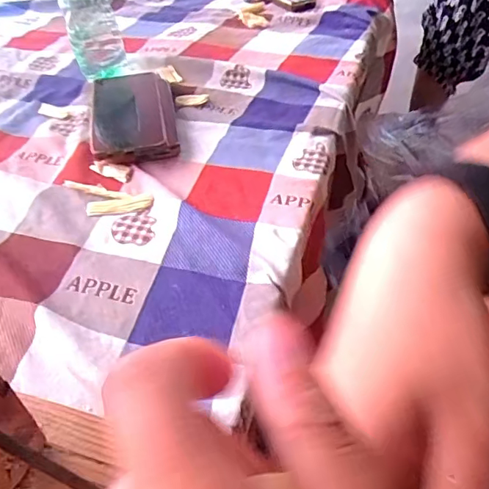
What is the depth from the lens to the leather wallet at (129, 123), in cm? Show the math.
Opposite edges: (135, 73), (135, 162)
Physical size across the line of sight: about 10.1 cm
Size in pixels = 162 - 73 = 89 px
Focal length: about 510 px
Depth = focal length * physical size / size in pixels = 510 * 10.1 / 89 = 57.9 cm
